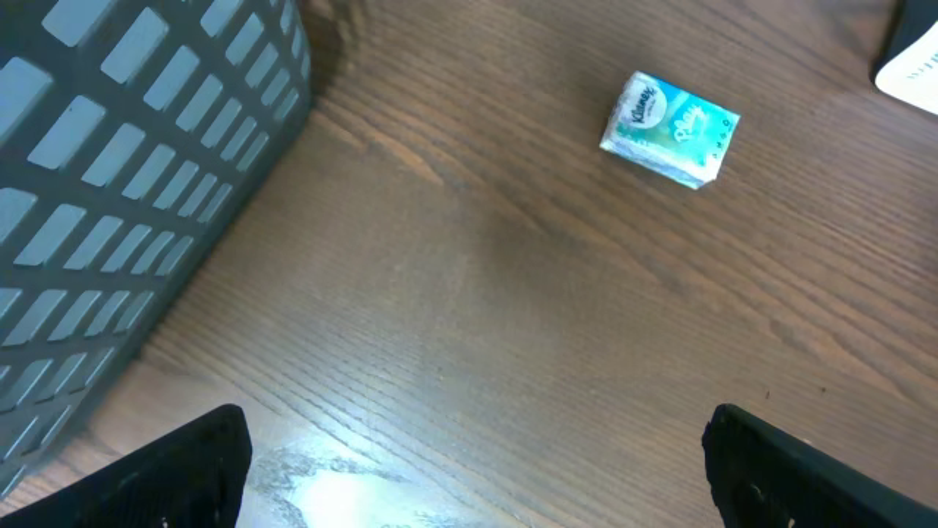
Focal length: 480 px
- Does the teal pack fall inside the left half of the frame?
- No
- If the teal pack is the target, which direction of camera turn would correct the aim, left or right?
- Right
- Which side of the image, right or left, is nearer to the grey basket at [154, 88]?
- Left
